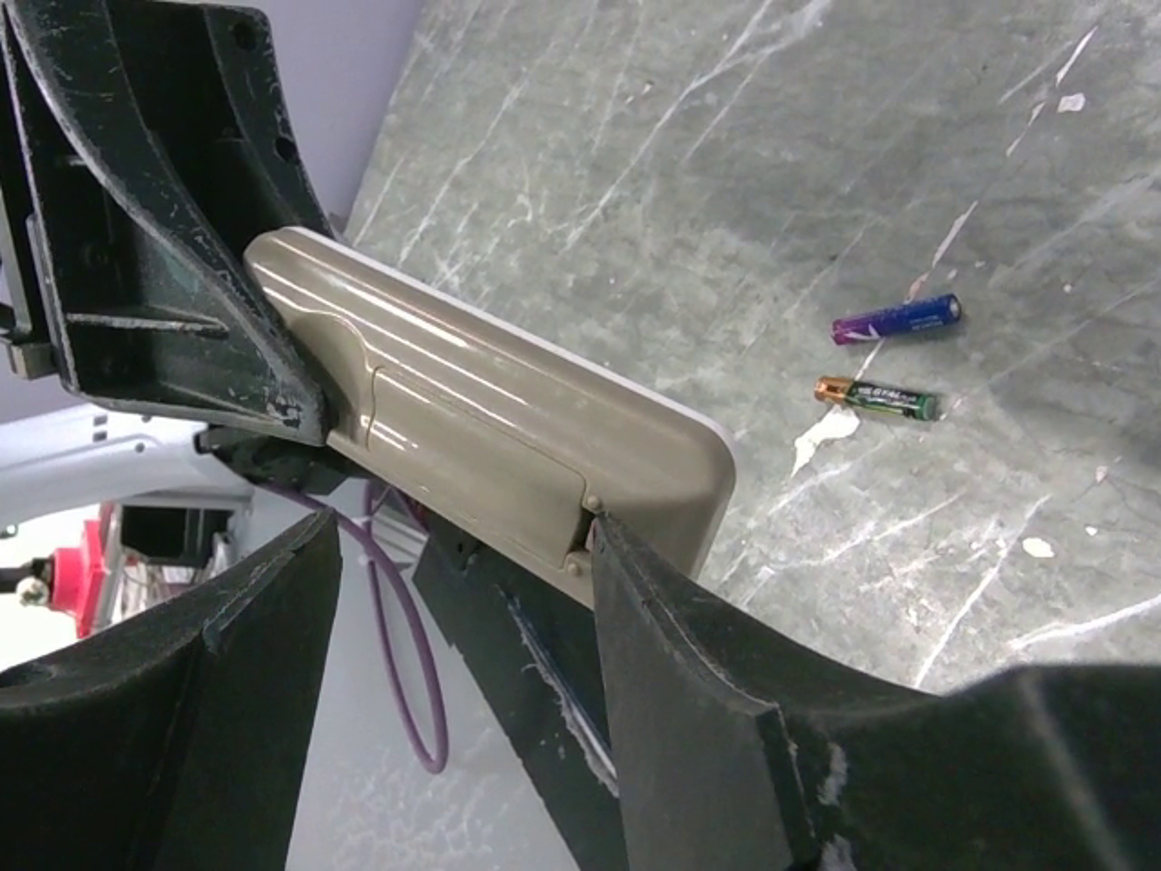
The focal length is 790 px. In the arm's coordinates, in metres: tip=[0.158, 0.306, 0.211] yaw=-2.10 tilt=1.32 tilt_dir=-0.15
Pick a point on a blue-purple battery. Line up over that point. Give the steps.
Blue-purple battery: at (929, 313)
Going straight down, the gripper lands at: (970, 570)
Offset right in the image ≈ 0.004 m
Offset up in the image ≈ 0.088 m
Image right, in the arm's axes = (cos(yaw), sin(yaw)) = (cos(-2.10), sin(-2.10)) = (-0.505, -0.863)
Image up, in the arm's axes = (-sin(yaw), cos(yaw)) = (0.863, -0.505)
Move = offset right * image right + offset up * image up = 0.004 * (-0.505, -0.863) + 0.088 * (0.863, -0.505) = (0.074, -0.048) m
New position = tip + move = (0.158, 0.306) + (0.074, -0.048) = (0.232, 0.258) m
Length of the move = sqrt(0.074^2 + (-0.048)^2) = 0.088 m
Lined up to begin with (within 0.02 m)? 0.088 >= 0.02, so no
